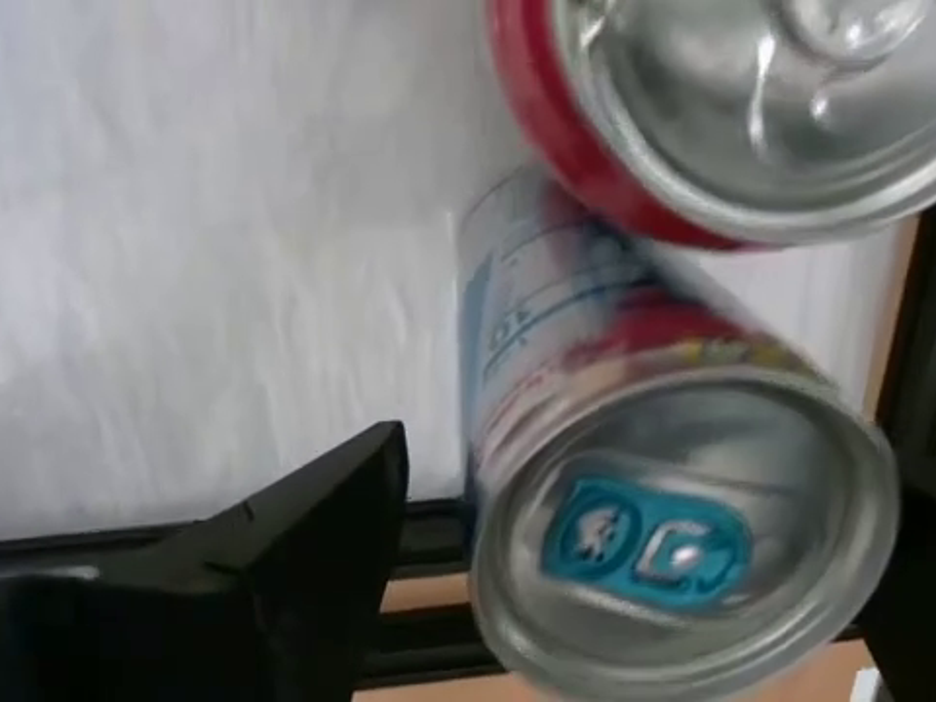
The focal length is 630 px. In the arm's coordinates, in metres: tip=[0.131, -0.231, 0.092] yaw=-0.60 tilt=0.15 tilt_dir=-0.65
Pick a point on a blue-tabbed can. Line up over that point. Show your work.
Blue-tabbed can: at (673, 517)
Spot straight below the gripper: (597, 455)
Error right in the image ≈ 0.001 m
Error up in the image ≈ 0.011 m (measured in the arm's xy plane; from this camera angle, the point appears below the landing spot)
Image right, in the arm's axes = (cos(yaw), sin(yaw)) = (cos(-0.60), sin(-0.60)) = (0.825, -0.565)
Image up, in the arm's axes = (-sin(yaw), cos(yaw)) = (0.565, 0.825)
Move = error right · image right + error up · image up = 0.001 · (0.825, -0.565) + 0.011 · (0.565, 0.825) = (0.007, 0.009) m
New position = tip + move = (0.131, -0.231) + (0.007, 0.009) = (0.138, -0.222) m
Length of the move = √(0.007² + 0.009²) = 0.011 m
Lined up before the move (within 0.02 m)? 0.011 < 0.02, so yes
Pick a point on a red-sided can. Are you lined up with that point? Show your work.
Red-sided can: at (790, 98)
Spot straight below the gripper: (597, 455)
Error right in the image ≈ 0.012 m
Error up in the image ≈ 0.058 m
Image right, in the arm's axes = (cos(yaw), sin(yaw)) = (cos(-0.60), sin(-0.60)) = (0.825, -0.565)
Image up, in the arm's axes = (-sin(yaw), cos(yaw)) = (0.565, 0.825)
Move = error right · image right + error up · image up = 0.012 · (0.825, -0.565) + 0.058 · (0.565, 0.825) = (0.043, 0.041) m
New position = tip + move = (0.131, -0.231) + (0.043, 0.041) = (0.174, -0.190) m
Length of the move = √(0.043² + 0.041²) = 0.059 m
Lined up (within 0.02 m)? 0.059 ≥ 0.02, so no
